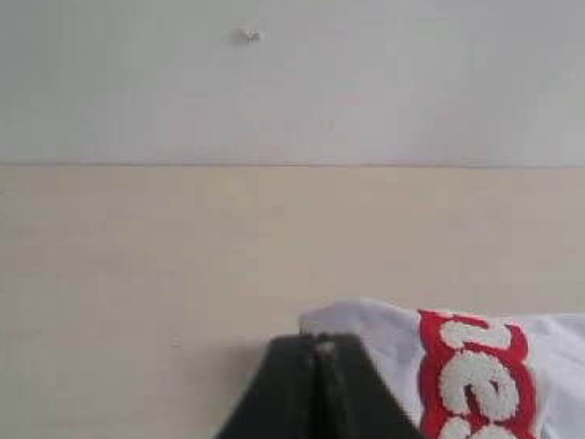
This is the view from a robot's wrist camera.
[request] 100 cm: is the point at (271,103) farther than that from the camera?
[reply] No
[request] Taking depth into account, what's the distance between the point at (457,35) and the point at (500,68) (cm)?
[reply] 6.0
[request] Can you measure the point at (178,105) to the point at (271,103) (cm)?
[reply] 8.1
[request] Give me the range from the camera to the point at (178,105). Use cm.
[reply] 66.1
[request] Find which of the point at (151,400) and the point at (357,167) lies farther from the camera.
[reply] point at (357,167)
